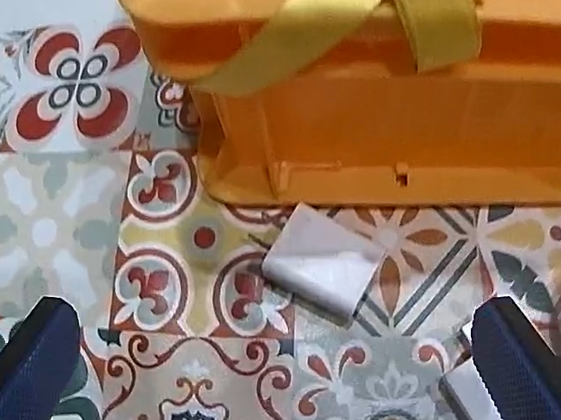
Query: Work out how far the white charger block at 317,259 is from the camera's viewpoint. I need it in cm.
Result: Depth: 23.3 cm.
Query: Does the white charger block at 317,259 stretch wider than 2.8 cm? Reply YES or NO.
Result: YES.
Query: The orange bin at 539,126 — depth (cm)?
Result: The depth is 20.6 cm.
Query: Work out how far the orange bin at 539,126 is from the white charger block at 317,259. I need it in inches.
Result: About 4.4 in, straight-line.
